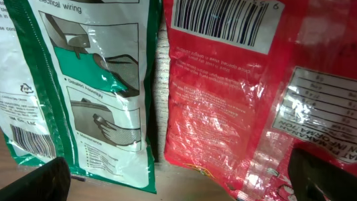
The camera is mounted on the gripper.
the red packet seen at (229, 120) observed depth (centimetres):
11
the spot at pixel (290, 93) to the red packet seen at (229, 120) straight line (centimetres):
3
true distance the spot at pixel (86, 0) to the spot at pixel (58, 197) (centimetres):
8
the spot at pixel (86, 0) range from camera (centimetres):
9
